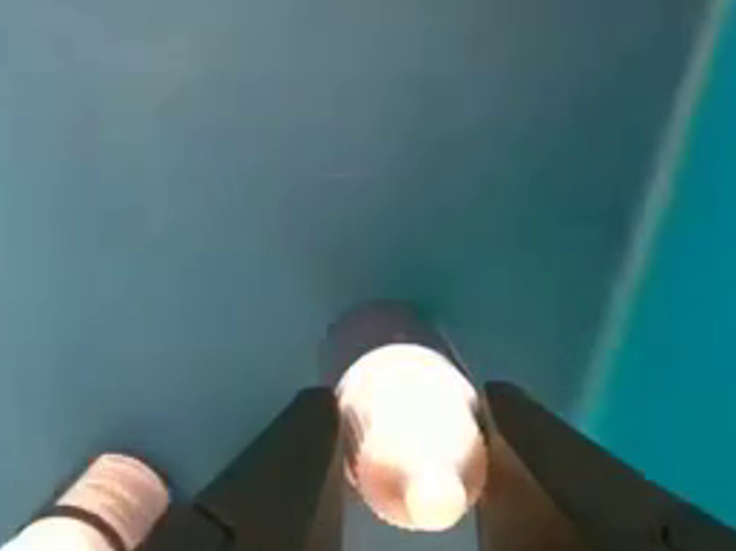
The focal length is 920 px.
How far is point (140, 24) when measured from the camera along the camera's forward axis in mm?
142

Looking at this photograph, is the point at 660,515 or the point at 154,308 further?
the point at 154,308

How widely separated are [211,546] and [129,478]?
3.31 inches

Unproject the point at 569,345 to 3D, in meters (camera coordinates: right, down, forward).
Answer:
(0.031, 0.011, 0.143)

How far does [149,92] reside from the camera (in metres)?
0.143

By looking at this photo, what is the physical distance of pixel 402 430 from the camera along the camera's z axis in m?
0.097

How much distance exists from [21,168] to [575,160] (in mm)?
88

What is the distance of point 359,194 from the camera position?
143 millimetres

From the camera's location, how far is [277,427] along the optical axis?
0.303 feet

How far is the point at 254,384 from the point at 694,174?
7.5 cm

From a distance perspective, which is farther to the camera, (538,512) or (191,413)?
(191,413)

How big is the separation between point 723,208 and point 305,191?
60 millimetres

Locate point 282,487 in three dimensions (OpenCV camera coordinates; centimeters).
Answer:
(-0.7, 1.8, 7.8)

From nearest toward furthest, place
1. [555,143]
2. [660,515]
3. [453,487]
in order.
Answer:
[660,515], [453,487], [555,143]

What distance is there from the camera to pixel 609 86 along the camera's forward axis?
0.136 metres

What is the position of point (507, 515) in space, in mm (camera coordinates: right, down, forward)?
(13, 23, 87)

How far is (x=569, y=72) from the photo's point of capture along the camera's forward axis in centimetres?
13.6

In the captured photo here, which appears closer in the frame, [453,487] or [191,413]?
[453,487]

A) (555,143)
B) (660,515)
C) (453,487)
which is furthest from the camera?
(555,143)

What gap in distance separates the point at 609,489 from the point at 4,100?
0.114 metres

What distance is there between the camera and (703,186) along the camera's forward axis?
0.131m

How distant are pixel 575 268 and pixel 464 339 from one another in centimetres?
2.0

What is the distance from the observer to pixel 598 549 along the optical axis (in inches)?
2.66
